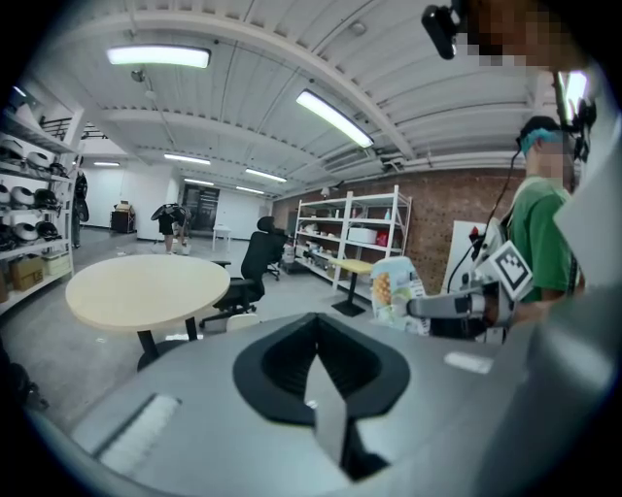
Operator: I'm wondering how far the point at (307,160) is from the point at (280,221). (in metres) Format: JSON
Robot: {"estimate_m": 3.29}
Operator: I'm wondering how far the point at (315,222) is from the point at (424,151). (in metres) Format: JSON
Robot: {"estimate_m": 3.15}
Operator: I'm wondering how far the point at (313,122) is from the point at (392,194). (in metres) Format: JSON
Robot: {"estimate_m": 1.67}
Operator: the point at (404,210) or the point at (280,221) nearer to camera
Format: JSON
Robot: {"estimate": "point at (404,210)"}
